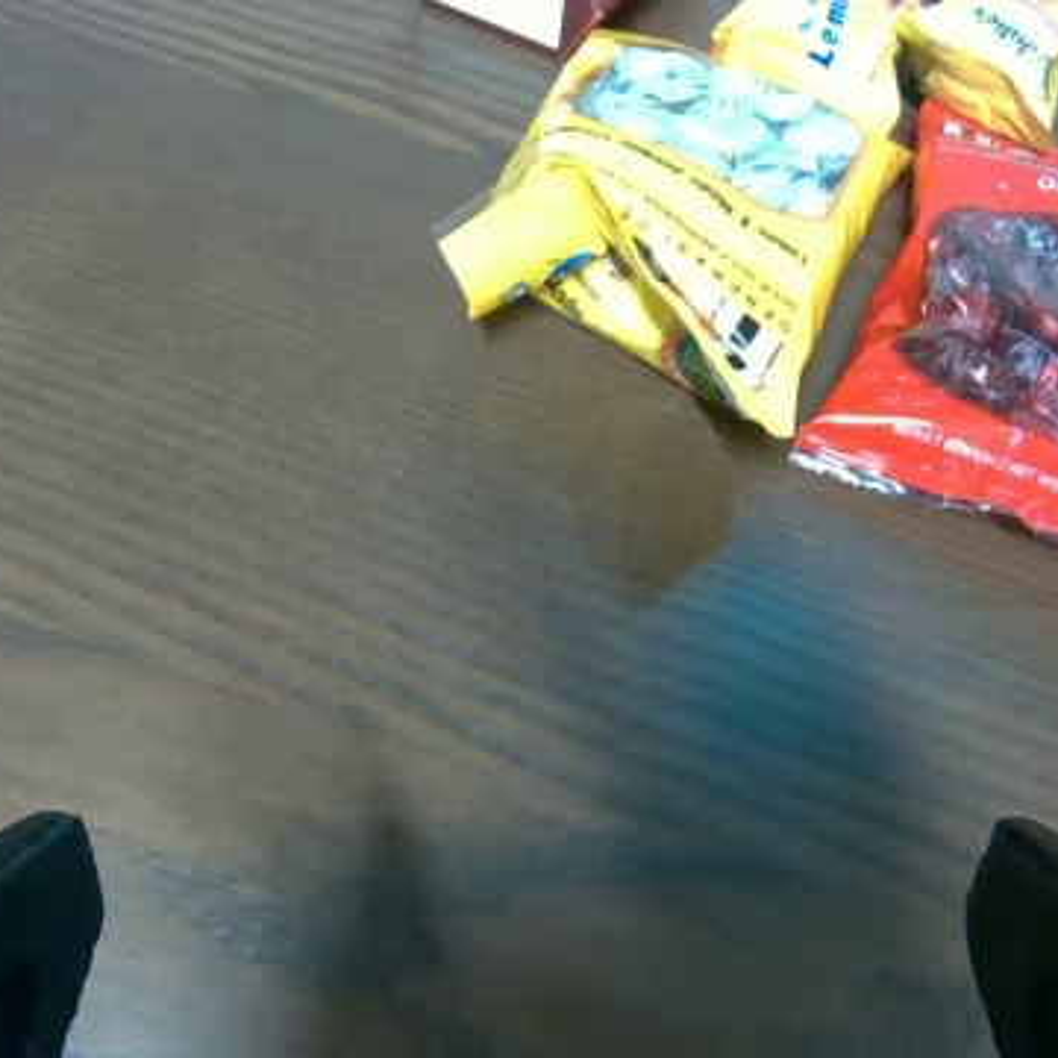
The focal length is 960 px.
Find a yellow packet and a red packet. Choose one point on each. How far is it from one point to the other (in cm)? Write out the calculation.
Yellow packet: at (733, 160), depth ~ 25.4 cm
Red packet: at (1038, 398), depth ~ 22.8 cm
Difference across the image ~ 9.5 cm
Depth difference = 25.4 - 22.8 = 2.6 cm
Total distance = sqrt(difference across the image**2 + depth difference**2) = sqrt(9.5**2 + 2.6**2) = 9.8 cm
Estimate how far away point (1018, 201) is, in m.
0.262
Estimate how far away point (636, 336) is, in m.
0.245
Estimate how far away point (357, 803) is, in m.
0.187
